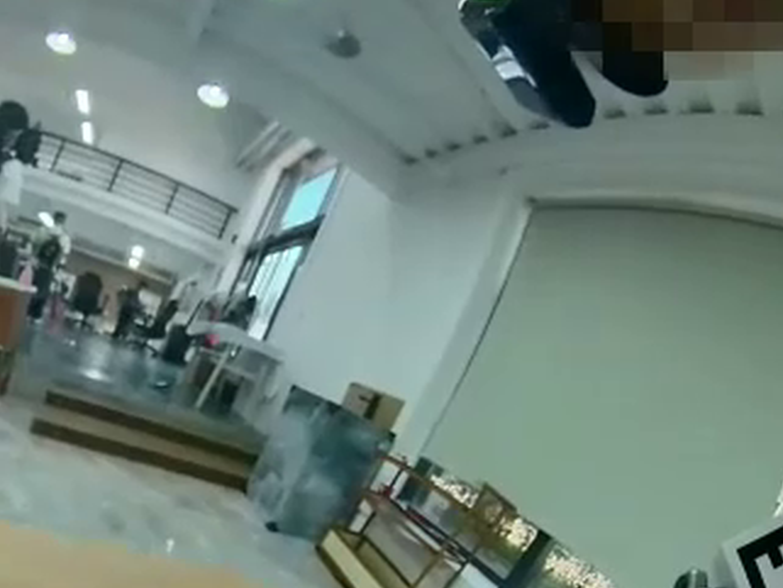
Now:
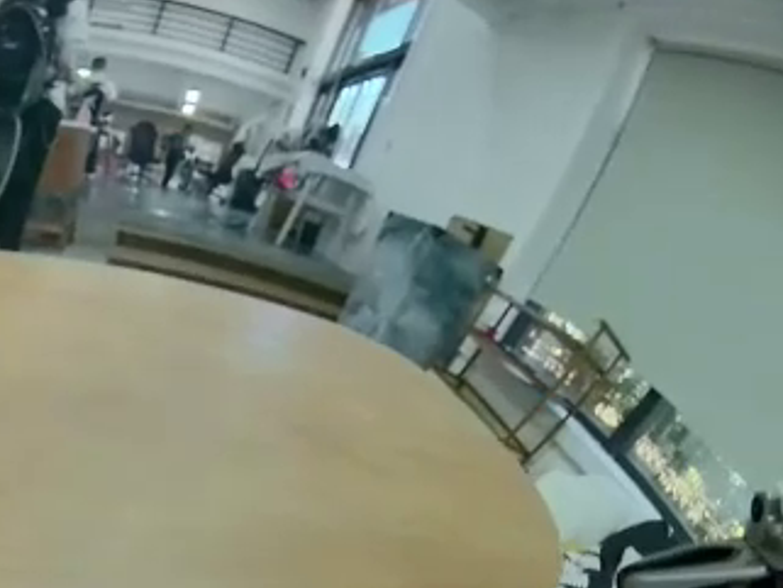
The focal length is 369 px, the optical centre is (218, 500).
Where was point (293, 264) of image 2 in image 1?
[209, 427]
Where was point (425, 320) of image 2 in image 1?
[325, 485]
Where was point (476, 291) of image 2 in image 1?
[371, 457]
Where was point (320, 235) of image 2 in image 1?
[238, 395]
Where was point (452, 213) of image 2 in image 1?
[351, 381]
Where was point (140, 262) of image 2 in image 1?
[61, 425]
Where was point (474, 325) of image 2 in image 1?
[370, 487]
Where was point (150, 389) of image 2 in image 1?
out of view
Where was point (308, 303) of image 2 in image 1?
[218, 467]
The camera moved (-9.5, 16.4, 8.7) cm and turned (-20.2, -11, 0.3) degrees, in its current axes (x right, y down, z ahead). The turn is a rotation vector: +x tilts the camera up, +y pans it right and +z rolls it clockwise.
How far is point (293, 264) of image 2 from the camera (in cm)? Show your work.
In image 1: (209, 427)
Lens distortion: too large to triangulate
Depth: about 226.7 cm
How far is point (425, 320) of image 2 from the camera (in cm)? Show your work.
In image 1: (325, 485)
Lens distortion: too large to triangulate
Depth: about 162.6 cm
